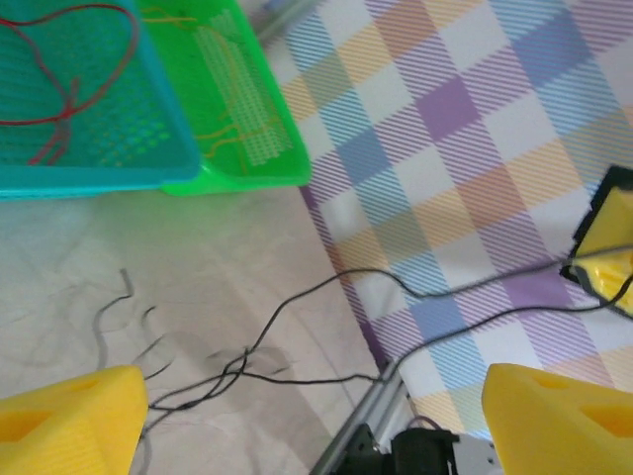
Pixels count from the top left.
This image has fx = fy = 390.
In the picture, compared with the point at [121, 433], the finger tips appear higher.
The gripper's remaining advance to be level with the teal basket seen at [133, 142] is 290 millimeters.
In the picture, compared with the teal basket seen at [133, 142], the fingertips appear lower.
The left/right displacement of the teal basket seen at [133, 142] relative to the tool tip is 164 millimeters to the left.
